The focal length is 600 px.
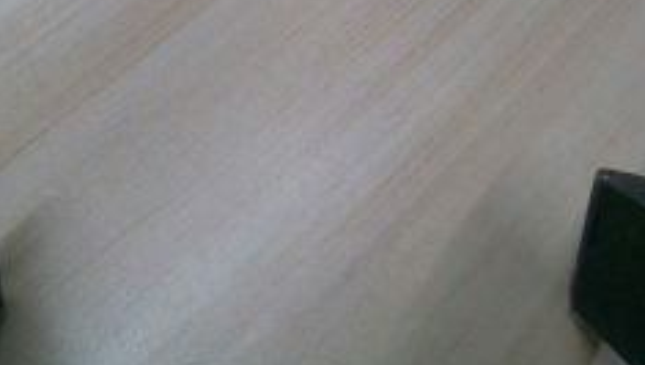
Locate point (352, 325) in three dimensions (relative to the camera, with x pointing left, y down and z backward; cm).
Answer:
(-0.4, 2.3, -10.0)

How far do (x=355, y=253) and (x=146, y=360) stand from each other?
0.127 feet

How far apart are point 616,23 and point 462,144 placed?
0.047 meters

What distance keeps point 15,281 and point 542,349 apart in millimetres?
87

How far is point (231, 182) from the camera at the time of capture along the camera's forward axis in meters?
0.106

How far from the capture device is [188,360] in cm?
9.3

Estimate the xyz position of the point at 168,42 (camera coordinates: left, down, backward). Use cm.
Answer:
(3.1, -2.8, -11.6)

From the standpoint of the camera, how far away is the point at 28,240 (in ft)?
0.315

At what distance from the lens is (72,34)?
0.373ft

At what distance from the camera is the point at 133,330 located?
0.093 m

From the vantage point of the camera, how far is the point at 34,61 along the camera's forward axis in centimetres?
11.0

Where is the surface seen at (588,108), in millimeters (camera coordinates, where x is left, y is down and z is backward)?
(-51, -15, -125)

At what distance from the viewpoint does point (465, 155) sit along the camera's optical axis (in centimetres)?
11.6

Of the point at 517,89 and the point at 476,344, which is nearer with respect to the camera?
the point at 476,344

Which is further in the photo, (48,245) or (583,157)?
(583,157)

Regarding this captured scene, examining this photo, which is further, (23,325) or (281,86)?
(281,86)

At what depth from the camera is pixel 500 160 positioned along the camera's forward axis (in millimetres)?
117

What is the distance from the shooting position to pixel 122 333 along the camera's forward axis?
0.305 feet

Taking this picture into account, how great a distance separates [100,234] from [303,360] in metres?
0.040

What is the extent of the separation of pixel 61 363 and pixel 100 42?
0.062 meters

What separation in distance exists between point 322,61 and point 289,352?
5.7cm
